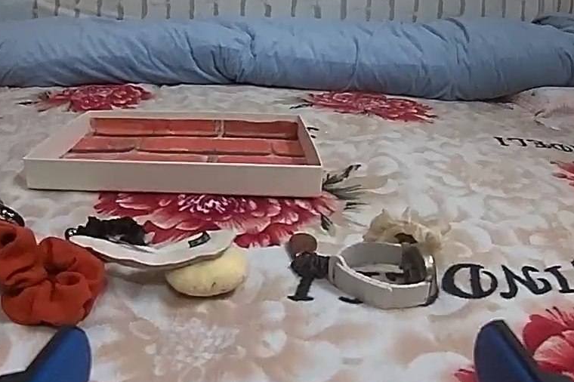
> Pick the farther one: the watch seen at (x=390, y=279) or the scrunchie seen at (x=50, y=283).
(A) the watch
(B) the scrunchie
A
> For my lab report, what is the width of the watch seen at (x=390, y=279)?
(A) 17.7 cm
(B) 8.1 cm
B
